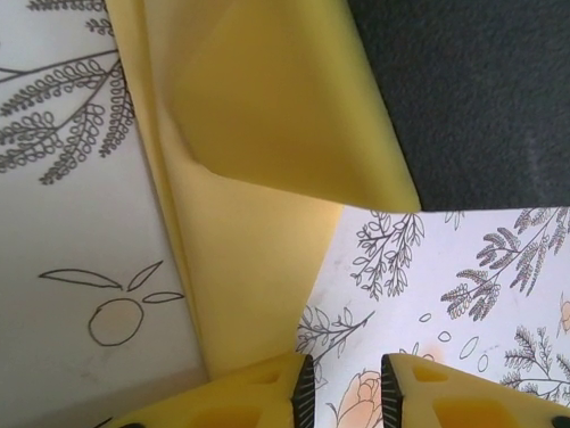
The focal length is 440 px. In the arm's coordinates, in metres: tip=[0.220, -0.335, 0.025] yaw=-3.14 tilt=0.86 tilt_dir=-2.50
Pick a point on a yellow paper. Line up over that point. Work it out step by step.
Yellow paper: at (248, 243)
Where the gripper would land: (315, 360)
Offset right in the picture: about -0.019 m
Offset up in the picture: about 0.028 m
Picture right, in the arm's axes = (cos(yaw), sin(yaw)) = (cos(-3.14), sin(-3.14)) = (-1.000, -0.002)
Picture up, in the arm's axes = (-sin(yaw), cos(yaw)) = (0.002, -1.000)
Move = offset right * picture right + offset up * picture up = -0.019 * (-1.000, -0.002) + 0.028 * (0.002, -1.000) = (0.019, -0.028) m
Target = tip + move = (0.220, -0.335) + (0.019, -0.028) = (0.239, -0.363) m
Distance to move = sqrt(0.019^2 + (-0.028)^2) = 0.034 m
Lined up before moving (within 0.02 m)? 0.034 >= 0.02, so no
